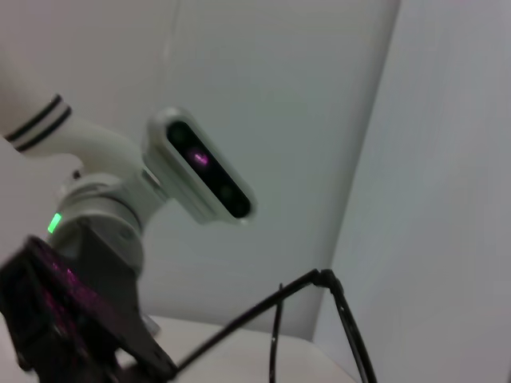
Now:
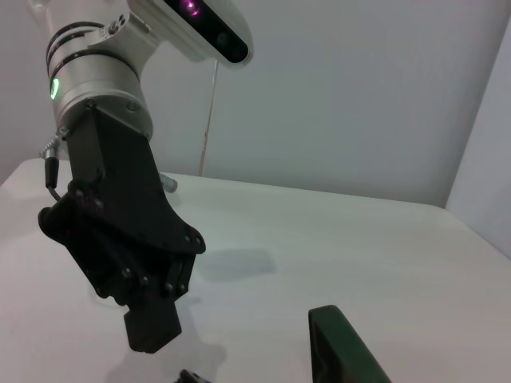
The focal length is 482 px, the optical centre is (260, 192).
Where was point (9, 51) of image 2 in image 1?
out of view
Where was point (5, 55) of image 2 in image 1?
out of view
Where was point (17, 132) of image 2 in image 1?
out of view
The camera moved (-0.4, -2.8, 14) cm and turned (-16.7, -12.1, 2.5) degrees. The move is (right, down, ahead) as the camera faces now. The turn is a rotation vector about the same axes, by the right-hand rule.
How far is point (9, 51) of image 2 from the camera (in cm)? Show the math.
Same point in image 1: out of view, so can't triangulate
Depth by eye ≈ 76.0 cm
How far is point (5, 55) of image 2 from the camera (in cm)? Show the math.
Same point in image 1: out of view, so can't triangulate
Depth by eye ≈ 76.1 cm
